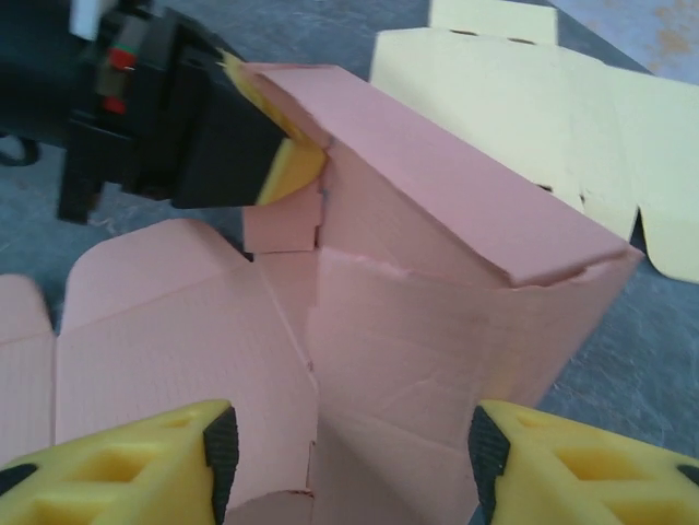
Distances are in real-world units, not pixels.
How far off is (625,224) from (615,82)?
0.431ft

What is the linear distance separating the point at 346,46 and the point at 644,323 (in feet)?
0.980

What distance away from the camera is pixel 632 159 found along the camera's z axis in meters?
0.281

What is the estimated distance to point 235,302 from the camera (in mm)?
219

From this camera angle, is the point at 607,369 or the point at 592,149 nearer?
the point at 607,369

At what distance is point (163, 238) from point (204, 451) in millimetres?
180

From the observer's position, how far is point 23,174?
25.4cm

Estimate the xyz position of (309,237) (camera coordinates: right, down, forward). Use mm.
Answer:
(-24, -11, 232)

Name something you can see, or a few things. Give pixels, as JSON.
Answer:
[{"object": "box", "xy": [437, 296]}]

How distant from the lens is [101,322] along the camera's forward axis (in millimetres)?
207

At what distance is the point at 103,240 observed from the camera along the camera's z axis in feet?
0.778

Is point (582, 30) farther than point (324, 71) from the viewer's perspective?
Yes

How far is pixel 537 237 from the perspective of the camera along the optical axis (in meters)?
0.099

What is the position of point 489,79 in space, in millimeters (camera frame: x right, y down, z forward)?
(96, -127, 300)

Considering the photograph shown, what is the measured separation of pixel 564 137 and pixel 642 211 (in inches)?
2.63

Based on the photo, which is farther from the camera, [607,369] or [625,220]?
[625,220]

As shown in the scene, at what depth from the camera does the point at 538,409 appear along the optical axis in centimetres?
21.5

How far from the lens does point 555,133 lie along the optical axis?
0.278 meters
